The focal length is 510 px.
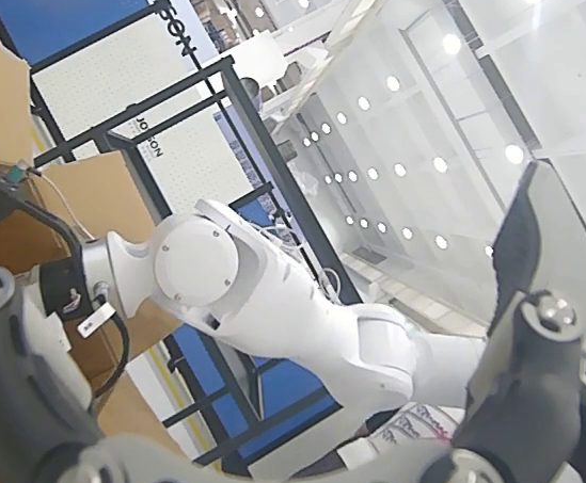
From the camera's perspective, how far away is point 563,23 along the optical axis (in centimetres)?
467.6

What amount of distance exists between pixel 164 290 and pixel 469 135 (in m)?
6.210

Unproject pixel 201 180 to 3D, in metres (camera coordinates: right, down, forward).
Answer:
(-0.600, -0.394, 3.320)

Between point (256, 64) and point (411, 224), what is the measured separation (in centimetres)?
303.6

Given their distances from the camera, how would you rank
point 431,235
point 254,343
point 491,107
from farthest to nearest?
point 431,235 > point 491,107 > point 254,343

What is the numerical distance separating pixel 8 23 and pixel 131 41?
0.799 meters

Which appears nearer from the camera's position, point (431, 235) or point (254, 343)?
point (254, 343)

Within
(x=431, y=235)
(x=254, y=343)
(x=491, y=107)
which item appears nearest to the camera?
(x=254, y=343)

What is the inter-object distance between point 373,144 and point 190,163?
156.02 inches

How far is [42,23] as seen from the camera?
303.0 cm

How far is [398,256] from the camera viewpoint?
279.94 inches

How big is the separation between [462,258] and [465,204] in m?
0.707

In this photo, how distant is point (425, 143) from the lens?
6664mm

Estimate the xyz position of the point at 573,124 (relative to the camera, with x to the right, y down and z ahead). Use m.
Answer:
(2.893, -1.188, 5.158)

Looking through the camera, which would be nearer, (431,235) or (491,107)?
(491,107)

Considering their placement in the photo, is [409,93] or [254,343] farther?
[409,93]

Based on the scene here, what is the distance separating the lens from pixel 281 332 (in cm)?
49.2

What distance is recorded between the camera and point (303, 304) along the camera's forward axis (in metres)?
0.500

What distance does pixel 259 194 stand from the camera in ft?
11.092

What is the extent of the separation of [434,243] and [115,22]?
16.869 feet

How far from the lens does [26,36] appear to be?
303.5 cm

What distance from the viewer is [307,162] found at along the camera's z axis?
6.808 metres

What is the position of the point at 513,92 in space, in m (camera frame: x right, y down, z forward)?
(2.470, -1.644, 5.540)
